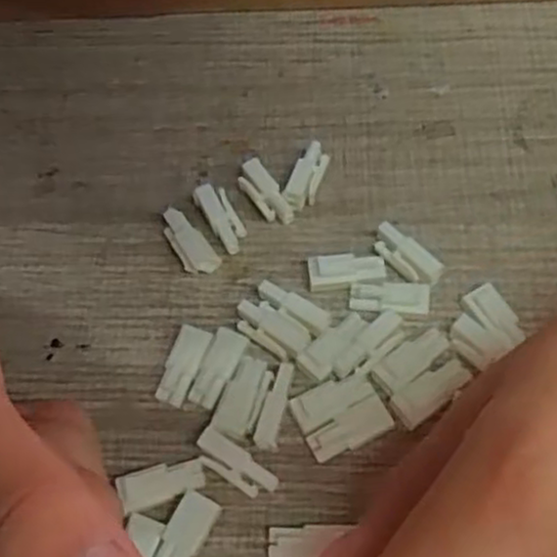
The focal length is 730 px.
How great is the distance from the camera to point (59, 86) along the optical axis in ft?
0.973

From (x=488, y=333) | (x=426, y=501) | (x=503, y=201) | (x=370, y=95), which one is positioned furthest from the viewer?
(x=370, y=95)

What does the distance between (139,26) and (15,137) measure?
72 mm

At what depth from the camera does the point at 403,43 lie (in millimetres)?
295

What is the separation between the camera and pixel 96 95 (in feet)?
0.961

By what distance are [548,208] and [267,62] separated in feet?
0.404

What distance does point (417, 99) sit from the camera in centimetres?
28.1

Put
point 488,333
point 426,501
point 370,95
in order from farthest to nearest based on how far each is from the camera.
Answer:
point 370,95
point 488,333
point 426,501

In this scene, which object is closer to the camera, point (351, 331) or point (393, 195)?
point (351, 331)

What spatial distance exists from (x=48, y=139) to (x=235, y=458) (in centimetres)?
15.0

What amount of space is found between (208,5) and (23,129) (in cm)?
9.2

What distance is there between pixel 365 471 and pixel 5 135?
19.0 centimetres

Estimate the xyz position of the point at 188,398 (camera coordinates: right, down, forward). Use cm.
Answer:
(-2.8, 3.7, 22.9)

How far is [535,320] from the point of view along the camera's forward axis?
0.776ft

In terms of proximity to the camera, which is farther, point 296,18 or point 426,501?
point 296,18

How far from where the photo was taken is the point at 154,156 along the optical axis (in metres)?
0.277

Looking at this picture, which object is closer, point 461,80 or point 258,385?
point 258,385

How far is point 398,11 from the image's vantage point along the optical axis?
0.300 m

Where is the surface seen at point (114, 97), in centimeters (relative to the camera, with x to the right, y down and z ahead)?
(-6.6, -7.3, 29.2)

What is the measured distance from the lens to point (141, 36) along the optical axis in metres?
0.308

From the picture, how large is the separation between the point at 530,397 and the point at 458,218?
12.1 centimetres

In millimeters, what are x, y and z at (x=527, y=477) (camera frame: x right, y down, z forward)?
(44, 35, 132)

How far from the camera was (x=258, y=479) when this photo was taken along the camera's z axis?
21.2 cm
